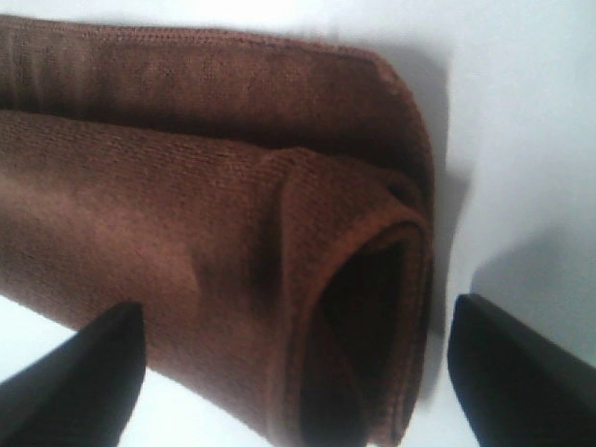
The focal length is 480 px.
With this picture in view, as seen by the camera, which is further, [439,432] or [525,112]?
[439,432]

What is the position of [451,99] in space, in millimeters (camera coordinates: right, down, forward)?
(39, -31, 122)

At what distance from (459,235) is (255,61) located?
0.074 metres

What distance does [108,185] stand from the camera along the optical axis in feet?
0.426

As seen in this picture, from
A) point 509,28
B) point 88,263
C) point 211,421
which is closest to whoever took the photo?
point 509,28

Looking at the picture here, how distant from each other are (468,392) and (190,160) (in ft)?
0.281

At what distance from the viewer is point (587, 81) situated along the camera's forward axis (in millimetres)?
108

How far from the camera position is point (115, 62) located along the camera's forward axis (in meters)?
0.162

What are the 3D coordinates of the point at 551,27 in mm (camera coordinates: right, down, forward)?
(57, -44, 109)

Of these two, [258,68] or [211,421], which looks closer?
[258,68]

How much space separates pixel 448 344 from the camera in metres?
0.127

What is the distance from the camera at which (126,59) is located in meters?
0.159

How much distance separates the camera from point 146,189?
0.124 metres

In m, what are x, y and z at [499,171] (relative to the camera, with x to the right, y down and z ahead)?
(0.050, -0.013, 0.121)

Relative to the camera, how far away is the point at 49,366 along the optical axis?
0.286ft

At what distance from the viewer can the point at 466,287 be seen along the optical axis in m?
0.132

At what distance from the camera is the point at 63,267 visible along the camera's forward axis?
14.6cm

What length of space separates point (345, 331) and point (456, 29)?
7.8cm

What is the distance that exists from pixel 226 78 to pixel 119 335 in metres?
0.079

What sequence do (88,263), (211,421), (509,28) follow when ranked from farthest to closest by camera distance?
(211,421) → (88,263) → (509,28)

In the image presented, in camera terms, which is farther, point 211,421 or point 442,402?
point 211,421

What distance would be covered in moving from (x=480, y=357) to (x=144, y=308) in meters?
0.085
